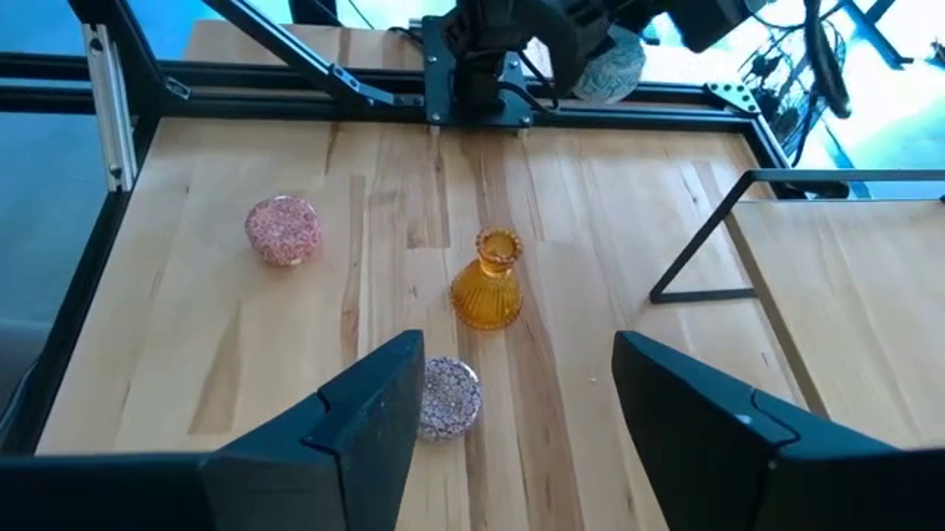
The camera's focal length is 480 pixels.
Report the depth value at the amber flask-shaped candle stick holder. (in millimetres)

426 mm

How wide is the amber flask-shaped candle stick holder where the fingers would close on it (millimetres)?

57 mm

